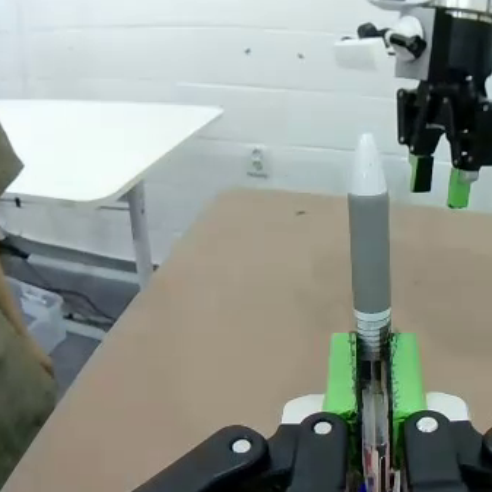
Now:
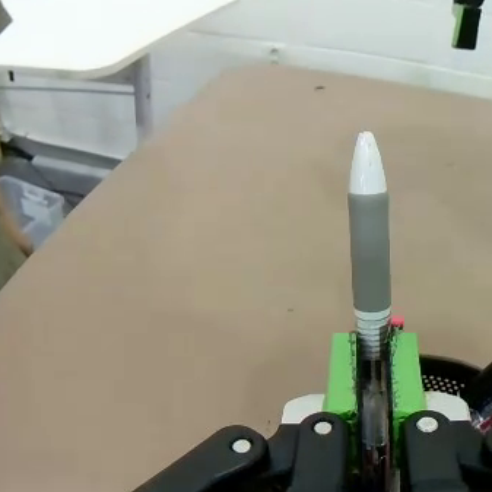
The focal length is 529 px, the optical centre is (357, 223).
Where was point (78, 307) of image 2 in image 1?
[119, 433]
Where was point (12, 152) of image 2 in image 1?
[7, 250]
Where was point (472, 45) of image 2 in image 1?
[427, 188]
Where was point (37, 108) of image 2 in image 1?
[30, 208]
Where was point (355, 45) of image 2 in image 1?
[333, 144]
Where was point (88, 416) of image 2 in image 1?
out of view
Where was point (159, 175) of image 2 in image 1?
[171, 312]
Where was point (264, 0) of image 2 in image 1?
[244, 104]
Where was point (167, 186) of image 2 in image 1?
[178, 321]
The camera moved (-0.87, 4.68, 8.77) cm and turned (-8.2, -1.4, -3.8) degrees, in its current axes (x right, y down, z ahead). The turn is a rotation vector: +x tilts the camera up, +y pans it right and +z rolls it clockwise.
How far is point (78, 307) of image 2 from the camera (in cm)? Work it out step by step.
In image 1: (119, 433)
Lens distortion: too large to triangulate
Depth: about 31.5 cm
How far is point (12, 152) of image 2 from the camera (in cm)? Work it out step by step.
In image 1: (7, 250)
Lens distortion: too large to triangulate
Depth: about 210.2 cm
